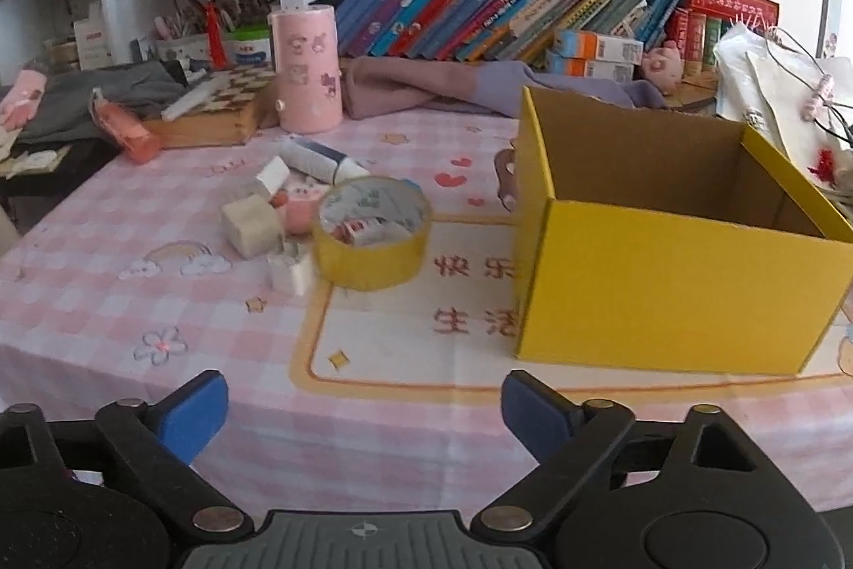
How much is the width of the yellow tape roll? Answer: 8.4 cm
